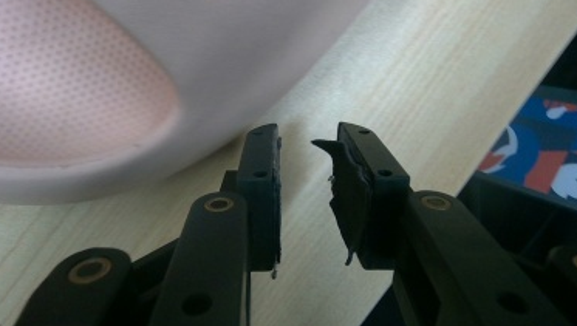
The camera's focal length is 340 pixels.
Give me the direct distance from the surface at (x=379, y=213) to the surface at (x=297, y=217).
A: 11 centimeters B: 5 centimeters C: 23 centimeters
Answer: B
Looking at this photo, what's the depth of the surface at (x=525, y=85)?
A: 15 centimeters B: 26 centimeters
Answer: A
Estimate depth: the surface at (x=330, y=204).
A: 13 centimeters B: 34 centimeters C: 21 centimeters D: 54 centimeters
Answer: A
